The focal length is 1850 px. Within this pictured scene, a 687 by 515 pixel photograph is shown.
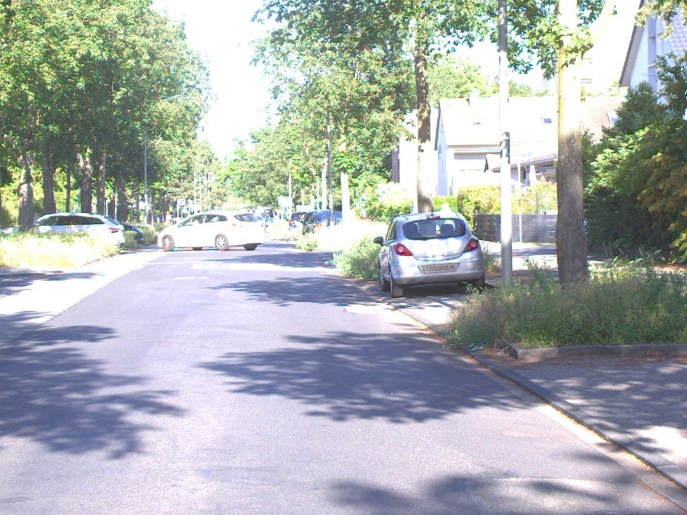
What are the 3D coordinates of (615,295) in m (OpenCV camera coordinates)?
(2.92, 0.41, 19.96)

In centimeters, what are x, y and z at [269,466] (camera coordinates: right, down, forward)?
(-44, 125, 1116)

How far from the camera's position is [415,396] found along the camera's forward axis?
51.0 feet

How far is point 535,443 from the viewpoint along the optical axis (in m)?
12.7

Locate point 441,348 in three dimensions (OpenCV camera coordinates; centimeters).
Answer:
(112, 103, 2115)

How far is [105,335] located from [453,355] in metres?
4.57

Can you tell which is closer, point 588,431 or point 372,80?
point 588,431

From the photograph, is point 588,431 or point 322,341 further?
point 322,341

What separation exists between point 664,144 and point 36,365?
2582 cm

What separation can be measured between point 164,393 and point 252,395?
72 centimetres

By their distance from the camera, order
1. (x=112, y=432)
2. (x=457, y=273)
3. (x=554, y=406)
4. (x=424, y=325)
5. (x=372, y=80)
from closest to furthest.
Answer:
(x=112, y=432)
(x=554, y=406)
(x=424, y=325)
(x=457, y=273)
(x=372, y=80)

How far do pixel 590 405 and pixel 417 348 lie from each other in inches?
243

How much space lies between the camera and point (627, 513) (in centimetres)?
987

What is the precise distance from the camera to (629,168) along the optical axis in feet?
147

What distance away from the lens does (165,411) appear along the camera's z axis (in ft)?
45.0

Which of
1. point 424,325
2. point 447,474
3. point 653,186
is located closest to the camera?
point 447,474

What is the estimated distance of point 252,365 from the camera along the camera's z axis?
18.0 meters

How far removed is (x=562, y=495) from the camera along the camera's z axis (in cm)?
1027

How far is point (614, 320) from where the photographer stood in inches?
765

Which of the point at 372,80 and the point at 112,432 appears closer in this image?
the point at 112,432

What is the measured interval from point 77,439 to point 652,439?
3.91m

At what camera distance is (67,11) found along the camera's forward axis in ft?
153

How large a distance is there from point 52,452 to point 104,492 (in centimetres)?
162
